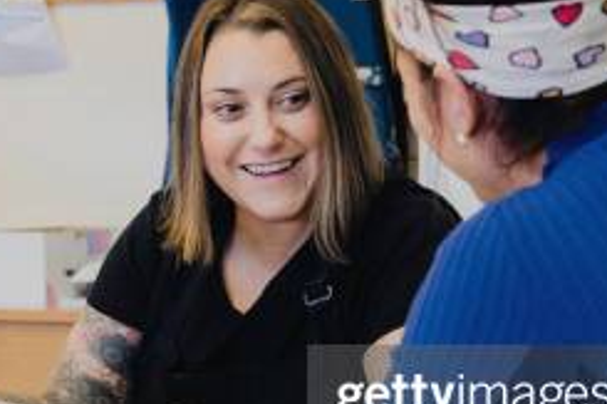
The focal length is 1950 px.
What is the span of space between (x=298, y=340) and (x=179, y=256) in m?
0.20

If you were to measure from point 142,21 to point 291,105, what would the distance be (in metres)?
1.49

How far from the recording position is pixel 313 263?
2.48 meters

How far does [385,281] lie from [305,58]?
1.03 ft

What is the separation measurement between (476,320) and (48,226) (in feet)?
8.90

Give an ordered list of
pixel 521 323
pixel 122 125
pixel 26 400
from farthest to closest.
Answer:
pixel 122 125 > pixel 26 400 > pixel 521 323

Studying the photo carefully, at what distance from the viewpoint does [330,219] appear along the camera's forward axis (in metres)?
2.48

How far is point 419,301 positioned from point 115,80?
2.62 meters

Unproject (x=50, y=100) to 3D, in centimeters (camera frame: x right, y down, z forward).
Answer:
(-53, -21, 405)

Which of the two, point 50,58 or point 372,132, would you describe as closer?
point 372,132

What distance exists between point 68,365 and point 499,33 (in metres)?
1.21

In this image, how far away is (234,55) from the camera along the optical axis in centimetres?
255

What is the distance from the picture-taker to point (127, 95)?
3986 mm

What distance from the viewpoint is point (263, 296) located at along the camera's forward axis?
2465 mm

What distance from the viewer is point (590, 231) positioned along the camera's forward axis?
140 centimetres

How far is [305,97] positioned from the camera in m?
2.53

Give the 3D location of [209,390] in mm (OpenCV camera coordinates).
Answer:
(-118, 237, 2457)

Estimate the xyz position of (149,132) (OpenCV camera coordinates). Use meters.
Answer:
(-0.31, -0.14, 3.97)

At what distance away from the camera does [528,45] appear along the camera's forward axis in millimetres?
1455

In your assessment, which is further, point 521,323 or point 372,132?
point 372,132

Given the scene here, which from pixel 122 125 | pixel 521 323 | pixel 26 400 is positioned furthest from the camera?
pixel 122 125

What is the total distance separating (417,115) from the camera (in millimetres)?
1562

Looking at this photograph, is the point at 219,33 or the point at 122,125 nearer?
the point at 219,33
